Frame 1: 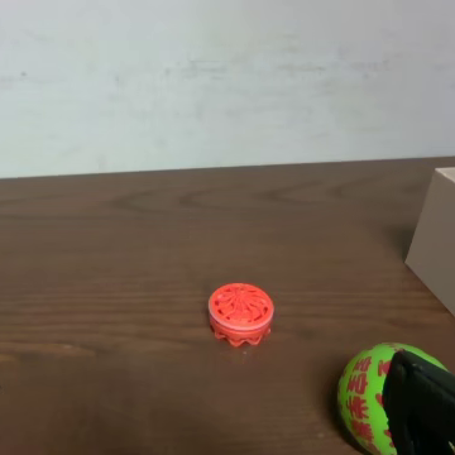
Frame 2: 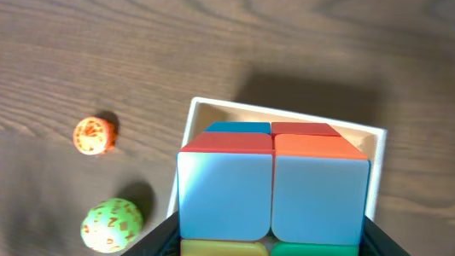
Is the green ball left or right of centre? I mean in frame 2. Left
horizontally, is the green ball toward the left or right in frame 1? Right
